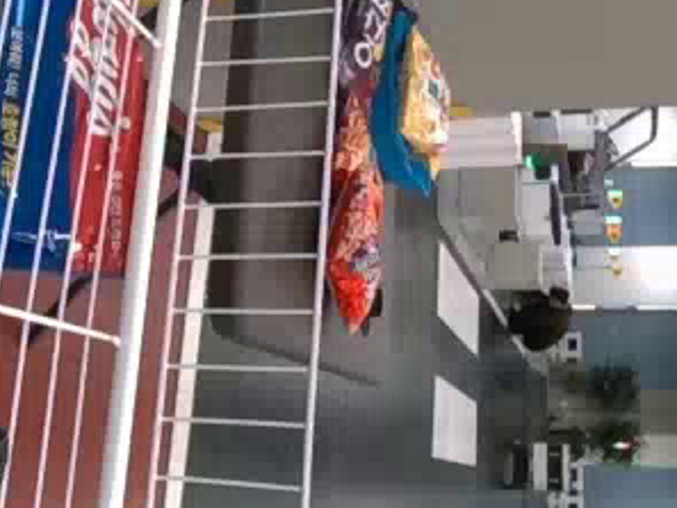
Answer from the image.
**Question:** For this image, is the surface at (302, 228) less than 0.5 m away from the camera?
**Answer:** No.

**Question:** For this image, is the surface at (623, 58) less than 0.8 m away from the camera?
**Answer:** No.

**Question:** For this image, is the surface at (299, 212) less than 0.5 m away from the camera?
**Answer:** No.

